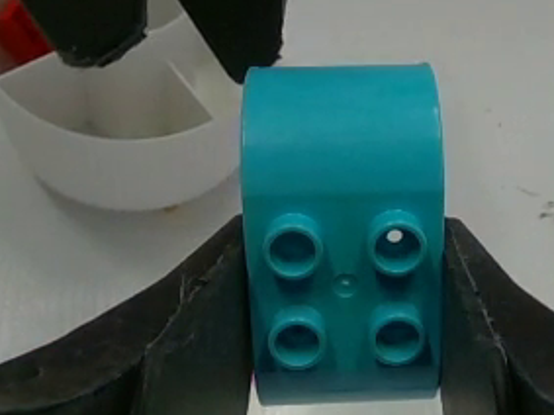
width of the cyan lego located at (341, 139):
32 mm
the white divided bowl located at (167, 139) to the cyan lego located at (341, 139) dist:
250 mm
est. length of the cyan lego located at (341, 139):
57 mm
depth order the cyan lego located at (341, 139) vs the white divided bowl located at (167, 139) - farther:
the white divided bowl
